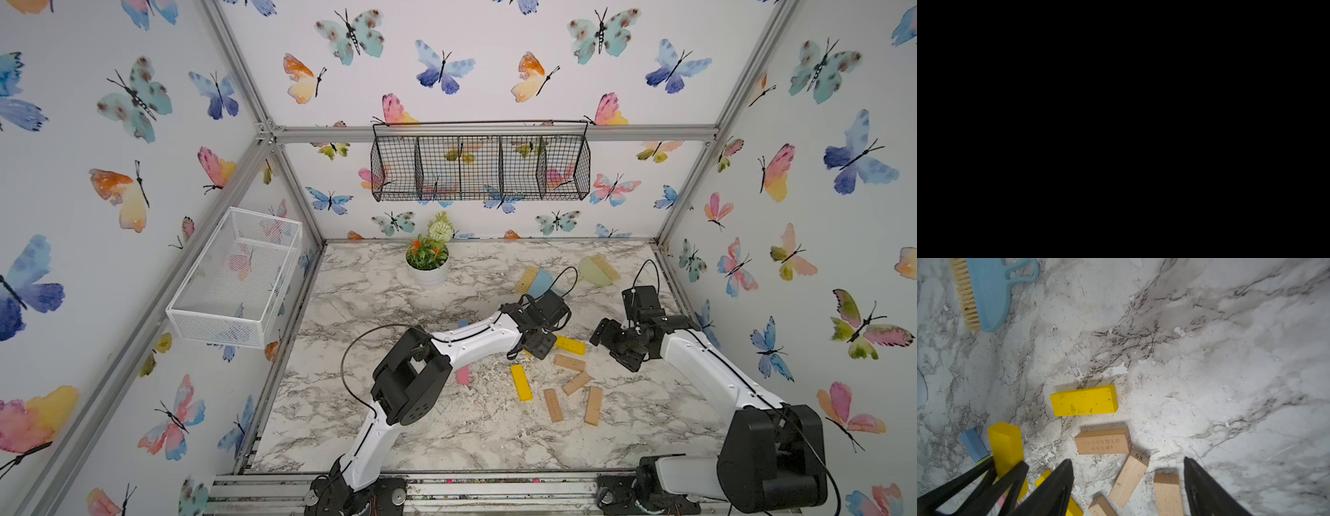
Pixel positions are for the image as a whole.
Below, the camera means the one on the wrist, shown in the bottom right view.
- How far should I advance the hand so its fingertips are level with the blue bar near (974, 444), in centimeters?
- approx. 14 centimeters
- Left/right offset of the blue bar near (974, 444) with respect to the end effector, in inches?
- left by 12 inches
